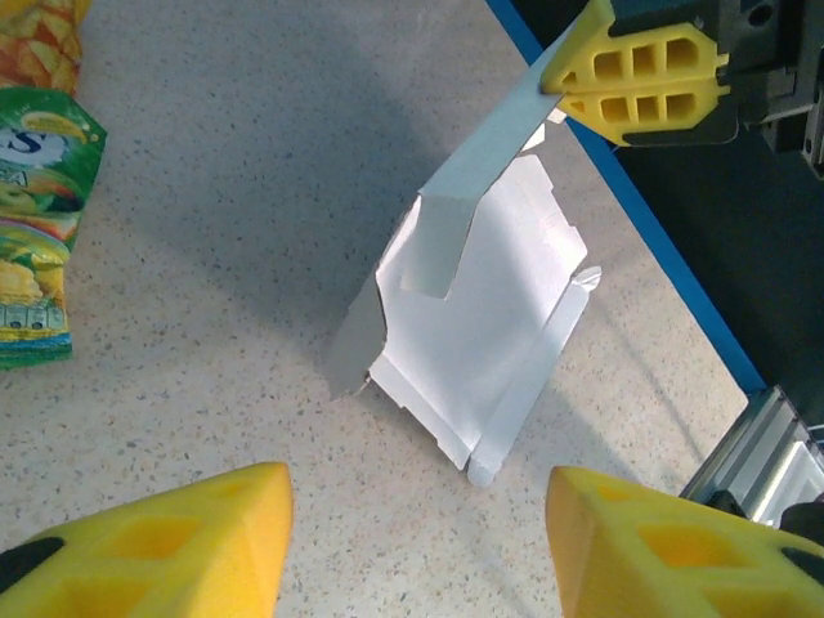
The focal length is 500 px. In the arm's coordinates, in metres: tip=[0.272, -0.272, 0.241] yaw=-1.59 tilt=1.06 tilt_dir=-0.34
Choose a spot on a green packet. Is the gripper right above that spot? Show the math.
Green packet: pixel (53, 144)
Spot straight below the gripper: (212, 548)
Gap right in the image ≈ -0.134 m
Gap up in the image ≈ 0.202 m
Image right, in the arm's axes = (cos(yaw), sin(yaw)) = (cos(-1.59), sin(-1.59)) = (-0.019, -1.000)
Image up, in the arm's axes = (-sin(yaw), cos(yaw)) = (1.000, -0.019)
Move = gap right · image right + gap up · image up = -0.134 · (-0.019, -1.000) + 0.202 · (1.000, -0.019) = (0.205, 0.130) m
New position = tip + move = (0.272, -0.272) + (0.205, 0.130) = (0.477, -0.142) m
Distance to move = √(0.205² + 0.130²) = 0.243 m
Lined up (within 0.02 m)? 0.243 ≥ 0.02, so no
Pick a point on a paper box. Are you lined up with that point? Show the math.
Paper box: pixel (458, 325)
Spot straight below the gripper: (212, 548)
Gap right in the image ≈ 0.156 m
Gap up in the image ≈ 0.170 m
Image right, in the arm's axes = (cos(yaw), sin(yaw)) = (cos(-1.59), sin(-1.59)) = (-0.019, -1.000)
Image up, in the arm's axes = (-sin(yaw), cos(yaw)) = (1.000, -0.019)
Move = gap right · image right + gap up · image up = 0.156 · (-0.019, -1.000) + 0.170 · (1.000, -0.019) = (0.167, -0.159) m
New position = tip + move = (0.272, -0.272) + (0.167, -0.159) = (0.439, -0.431) m
Distance to move = √(0.167² + (-0.159)²) = 0.231 m
Lined up (within 0.02 m)? 0.231 ≥ 0.02, so no
